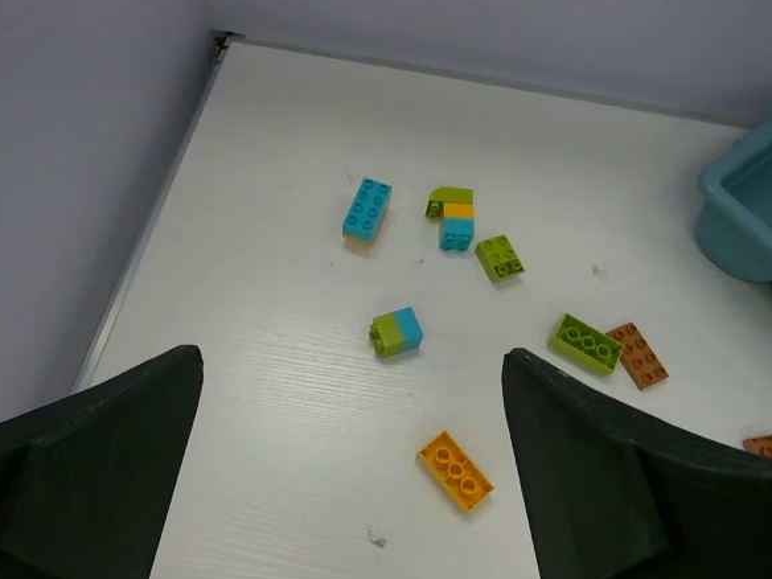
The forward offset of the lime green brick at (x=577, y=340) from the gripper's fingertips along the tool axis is 8.0 in.
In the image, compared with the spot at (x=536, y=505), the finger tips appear higher.
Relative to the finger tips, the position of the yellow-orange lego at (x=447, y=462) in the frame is lower.
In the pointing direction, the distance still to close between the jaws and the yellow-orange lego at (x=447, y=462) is 3.5 in.
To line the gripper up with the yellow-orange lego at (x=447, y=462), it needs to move 2.9 in right.
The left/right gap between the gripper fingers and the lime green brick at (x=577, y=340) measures 8.1 in right.
